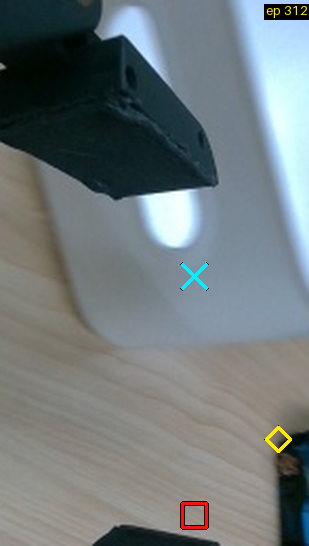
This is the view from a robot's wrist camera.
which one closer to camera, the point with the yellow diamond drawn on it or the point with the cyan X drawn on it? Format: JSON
{"estimate": "point with the cyan X drawn on it"}
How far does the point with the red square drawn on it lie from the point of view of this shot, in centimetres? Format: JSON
{"estimate_cm": 26.5}
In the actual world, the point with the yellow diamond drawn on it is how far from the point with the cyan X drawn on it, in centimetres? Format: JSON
{"estimate_cm": 21.5}
